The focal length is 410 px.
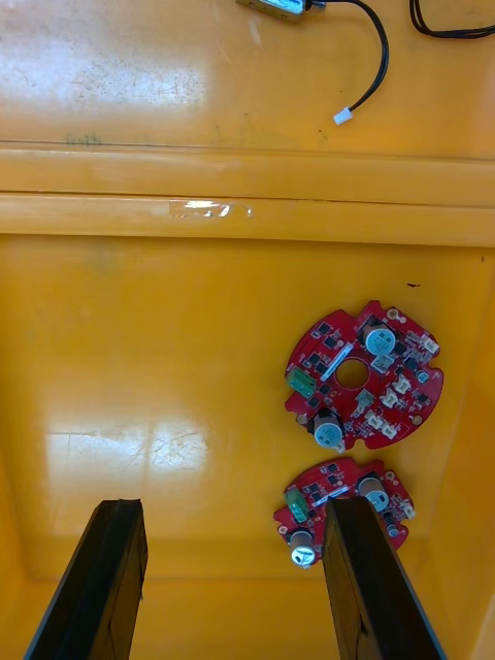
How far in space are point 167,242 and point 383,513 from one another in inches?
9.02

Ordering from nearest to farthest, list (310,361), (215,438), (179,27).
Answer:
1. (179,27)
2. (310,361)
3. (215,438)

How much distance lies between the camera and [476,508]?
248 millimetres

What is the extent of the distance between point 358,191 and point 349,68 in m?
0.085

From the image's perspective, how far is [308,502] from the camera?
0.275 metres

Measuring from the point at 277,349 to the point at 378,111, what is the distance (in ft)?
0.450

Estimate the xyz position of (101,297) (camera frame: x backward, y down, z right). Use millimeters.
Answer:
(-231, -13, -78)

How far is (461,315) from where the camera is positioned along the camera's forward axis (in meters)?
0.240

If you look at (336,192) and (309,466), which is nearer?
(336,192)

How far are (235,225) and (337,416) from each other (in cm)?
14.6

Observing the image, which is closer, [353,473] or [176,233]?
[176,233]

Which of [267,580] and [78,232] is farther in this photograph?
[267,580]

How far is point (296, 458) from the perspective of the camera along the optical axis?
0.893 ft

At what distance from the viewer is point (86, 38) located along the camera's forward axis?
0.615 feet

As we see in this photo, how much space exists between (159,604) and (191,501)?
0.302 feet

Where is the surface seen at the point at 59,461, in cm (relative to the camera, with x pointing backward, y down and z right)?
(-27.0, 9.5, -12.0)

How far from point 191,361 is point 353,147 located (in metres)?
0.148

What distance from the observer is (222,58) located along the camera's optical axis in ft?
0.628

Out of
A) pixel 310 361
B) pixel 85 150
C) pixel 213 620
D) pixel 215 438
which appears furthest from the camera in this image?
pixel 213 620

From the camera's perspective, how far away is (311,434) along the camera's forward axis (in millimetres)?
264

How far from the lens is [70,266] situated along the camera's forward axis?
8.82 inches

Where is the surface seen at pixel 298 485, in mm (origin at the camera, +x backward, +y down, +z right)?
(-276, 113, 42)

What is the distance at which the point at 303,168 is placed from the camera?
0.487 feet
